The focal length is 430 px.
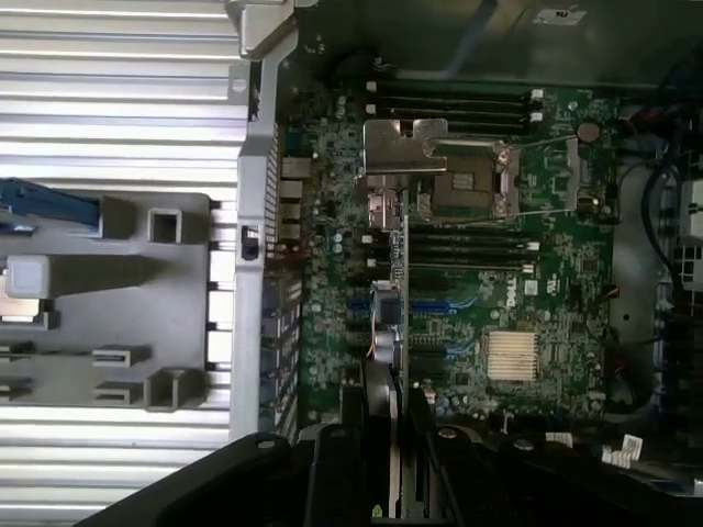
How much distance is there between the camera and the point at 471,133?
39.2cm

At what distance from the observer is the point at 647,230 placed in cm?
35.6

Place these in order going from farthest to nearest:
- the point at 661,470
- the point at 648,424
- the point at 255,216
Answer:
1. the point at 648,424
2. the point at 661,470
3. the point at 255,216

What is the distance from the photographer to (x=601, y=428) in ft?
1.295

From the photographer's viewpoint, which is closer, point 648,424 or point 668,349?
point 668,349

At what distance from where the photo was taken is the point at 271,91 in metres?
0.261

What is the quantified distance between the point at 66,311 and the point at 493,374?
41.2 centimetres

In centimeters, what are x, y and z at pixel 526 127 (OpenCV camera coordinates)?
(15.7, -12.5, 38.2)

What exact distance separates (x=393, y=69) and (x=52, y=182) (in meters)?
0.348

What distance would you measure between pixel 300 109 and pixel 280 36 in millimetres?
137

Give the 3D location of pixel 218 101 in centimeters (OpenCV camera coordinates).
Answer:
(-12.9, -16.2, 41.7)

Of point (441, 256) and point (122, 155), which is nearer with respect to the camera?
point (441, 256)

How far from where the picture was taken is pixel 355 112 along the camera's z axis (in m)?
0.394

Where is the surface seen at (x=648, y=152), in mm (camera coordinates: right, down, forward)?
(278, -109, 399)

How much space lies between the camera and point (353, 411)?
0.127 meters

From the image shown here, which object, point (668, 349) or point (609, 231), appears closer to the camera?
point (668, 349)

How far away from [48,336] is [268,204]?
28.4 centimetres

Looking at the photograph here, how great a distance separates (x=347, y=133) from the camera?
39.4 centimetres

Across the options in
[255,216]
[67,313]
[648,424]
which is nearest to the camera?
[255,216]

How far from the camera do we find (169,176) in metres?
0.419

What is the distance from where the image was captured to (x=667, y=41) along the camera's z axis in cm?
30.6

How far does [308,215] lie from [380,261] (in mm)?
78

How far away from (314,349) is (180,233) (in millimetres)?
159
